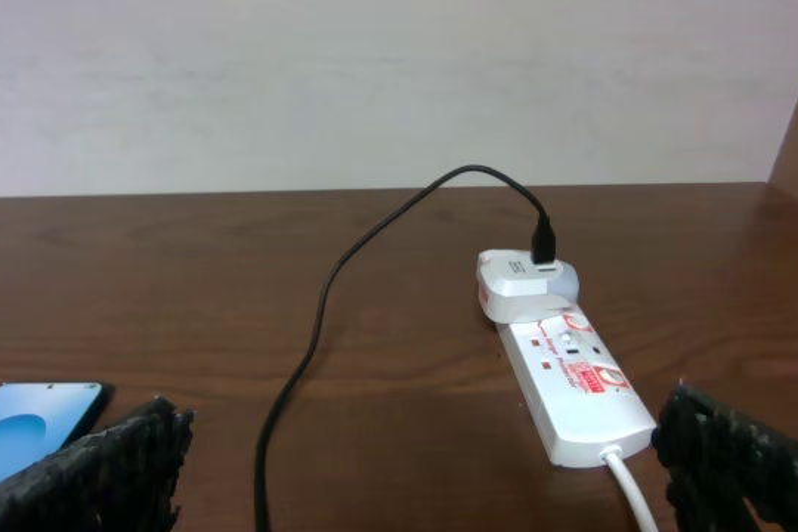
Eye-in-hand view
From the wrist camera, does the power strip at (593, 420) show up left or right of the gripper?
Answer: Easy: right.
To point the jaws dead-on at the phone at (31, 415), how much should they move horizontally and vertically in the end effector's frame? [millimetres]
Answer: Aligning the claw with the phone at (31, 415) in gripper coordinates takes 233 mm to the left and 136 mm down.
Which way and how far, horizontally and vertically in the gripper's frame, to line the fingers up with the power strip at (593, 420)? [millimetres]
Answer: The gripper should go 106 mm to the right and 125 mm down.
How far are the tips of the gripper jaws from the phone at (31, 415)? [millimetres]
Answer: It's 311 mm.
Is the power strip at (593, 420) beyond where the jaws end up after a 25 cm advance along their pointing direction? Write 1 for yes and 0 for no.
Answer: 0
